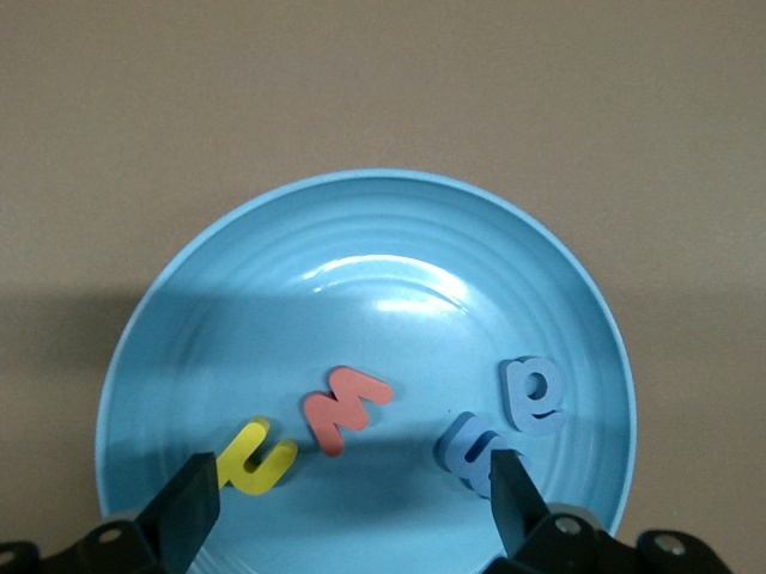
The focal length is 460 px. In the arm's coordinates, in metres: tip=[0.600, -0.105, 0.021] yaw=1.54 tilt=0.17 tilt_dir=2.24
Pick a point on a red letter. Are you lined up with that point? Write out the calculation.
Red letter: pixel (346, 407)
Where the gripper would land: (350, 437)
Error right in the picture ≈ -0.001 m
Error up in the picture ≈ 0.014 m
Picture right, in the arm's axes = (cos(yaw), sin(yaw)) = (cos(1.54), sin(1.54)) = (0.031, 1.000)
Picture up, in the arm's axes = (-sin(yaw), cos(yaw)) = (-1.000, 0.031)
Move = error right * picture right + error up * picture up = -0.001 * (0.031, 1.000) + 0.014 * (-1.000, 0.031) = (-0.014, -0.001) m
Goal = tip + move = (0.600, -0.105) + (-0.014, -0.001) = (0.586, -0.106) m
Distance to move = sqrt((-0.014)^2 + (-0.001)^2) = 0.014 m
Lined up (within 0.02 m)? 0.014 < 0.02, so yes
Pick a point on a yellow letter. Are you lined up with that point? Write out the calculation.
Yellow letter: pixel (251, 481)
Where the gripper would land: (350, 437)
Error right in the picture ≈ -0.038 m
Error up in the picture ≈ -0.013 m
Picture right, in the arm's axes = (cos(yaw), sin(yaw)) = (cos(1.54), sin(1.54)) = (0.031, 1.000)
Picture up, in the arm's axes = (-sin(yaw), cos(yaw)) = (-1.000, 0.031)
Move = error right * picture right + error up * picture up = -0.038 * (0.031, 1.000) + (-0.013) * (-1.000, 0.031) = (0.012, -0.038) m
Goal = tip + move = (0.600, -0.105) + (0.012, -0.038) = (0.612, -0.143) m
Distance to move = sqrt(0.012^2 + (-0.038)^2) = 0.040 m
Lined up (within 0.02 m)? 0.040 >= 0.02, so no
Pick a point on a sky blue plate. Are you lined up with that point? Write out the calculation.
Sky blue plate: pixel (360, 264)
Where the gripper would land: (350, 437)
Error right in the picture ≈ 0.005 m
Error up in the picture ≈ 0.069 m
Picture right, in the arm's axes = (cos(yaw), sin(yaw)) = (cos(1.54), sin(1.54)) = (0.031, 1.000)
Picture up, in the arm's axes = (-sin(yaw), cos(yaw)) = (-1.000, 0.031)
Move = error right * picture right + error up * picture up = 0.005 * (0.031, 1.000) + 0.069 * (-1.000, 0.031) = (-0.069, 0.007) m
Goal = tip + move = (0.600, -0.105) + (-0.069, 0.007) = (0.531, -0.098) m
Distance to move = sqrt((-0.069)^2 + 0.007^2) = 0.069 m
Lined up (within 0.02 m)? 0.069 >= 0.02, so no
